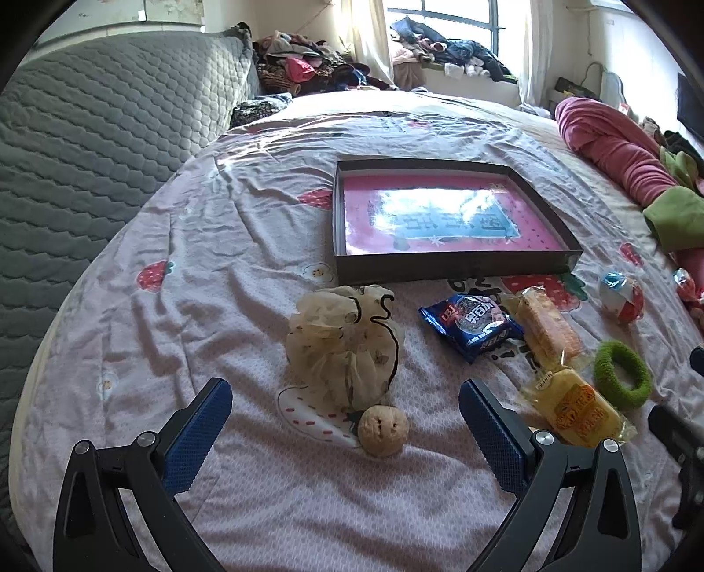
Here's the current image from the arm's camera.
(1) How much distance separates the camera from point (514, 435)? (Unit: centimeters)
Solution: Approximately 6.7 cm.
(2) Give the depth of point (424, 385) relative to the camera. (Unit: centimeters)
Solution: Around 18.9 cm.
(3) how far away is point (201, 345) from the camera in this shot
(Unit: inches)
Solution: The depth is 8.6 in.
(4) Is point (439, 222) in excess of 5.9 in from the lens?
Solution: Yes
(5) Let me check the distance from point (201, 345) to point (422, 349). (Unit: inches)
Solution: They're about 7.6 in apart.
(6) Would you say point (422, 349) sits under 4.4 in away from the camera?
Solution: No
